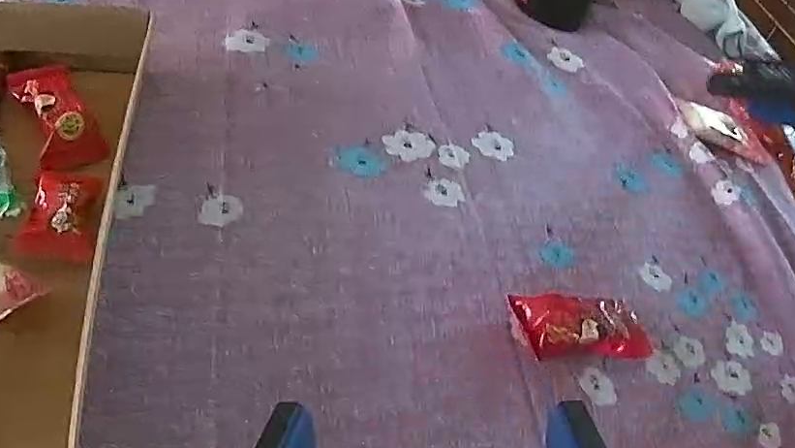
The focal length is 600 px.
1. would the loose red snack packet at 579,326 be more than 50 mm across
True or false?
False.
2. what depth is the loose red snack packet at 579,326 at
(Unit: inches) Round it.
Maybe 10 in.
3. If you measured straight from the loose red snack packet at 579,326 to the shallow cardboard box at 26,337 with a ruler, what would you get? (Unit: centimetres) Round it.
Roughly 21 cm.
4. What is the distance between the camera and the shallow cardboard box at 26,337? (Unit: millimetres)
I'd estimate 174 mm.
